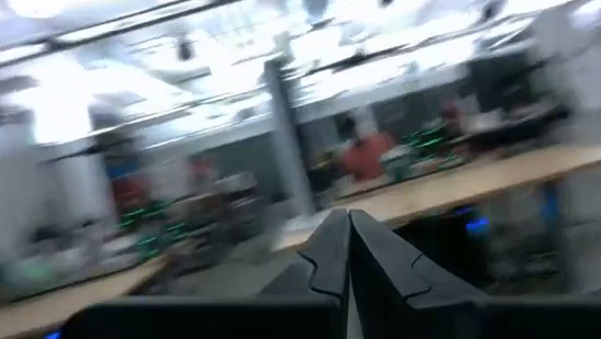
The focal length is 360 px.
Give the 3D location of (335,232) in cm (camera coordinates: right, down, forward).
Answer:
(0.9, 1.5, 8.7)

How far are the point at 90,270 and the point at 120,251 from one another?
0.952 feet

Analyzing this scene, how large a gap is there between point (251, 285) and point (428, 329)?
391.9cm

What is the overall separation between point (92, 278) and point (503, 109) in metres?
3.439

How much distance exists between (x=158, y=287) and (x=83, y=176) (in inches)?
82.09

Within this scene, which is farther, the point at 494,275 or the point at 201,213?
the point at 201,213

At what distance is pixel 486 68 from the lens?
8.625ft

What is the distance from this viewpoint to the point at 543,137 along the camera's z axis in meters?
2.526

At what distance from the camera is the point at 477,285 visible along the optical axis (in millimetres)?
2217

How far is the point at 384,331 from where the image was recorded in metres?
0.070

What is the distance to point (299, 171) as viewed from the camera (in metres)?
1.891

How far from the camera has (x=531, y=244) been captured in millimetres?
2469

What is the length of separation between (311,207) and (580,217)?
2.333m

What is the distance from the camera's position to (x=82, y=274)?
281.1 cm

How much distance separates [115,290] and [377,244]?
2596 millimetres

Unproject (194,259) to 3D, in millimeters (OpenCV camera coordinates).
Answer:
(-1381, 1172, 4730)

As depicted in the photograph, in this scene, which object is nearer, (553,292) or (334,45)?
(553,292)

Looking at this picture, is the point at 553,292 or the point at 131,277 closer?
the point at 553,292

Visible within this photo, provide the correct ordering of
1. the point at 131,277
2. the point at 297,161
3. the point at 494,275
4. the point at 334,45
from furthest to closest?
the point at 334,45 > the point at 131,277 > the point at 494,275 > the point at 297,161

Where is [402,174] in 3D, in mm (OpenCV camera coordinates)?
(695, 37, 2385)

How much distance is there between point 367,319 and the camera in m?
0.083

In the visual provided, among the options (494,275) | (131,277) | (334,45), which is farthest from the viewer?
(334,45)

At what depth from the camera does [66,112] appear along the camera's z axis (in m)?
4.455
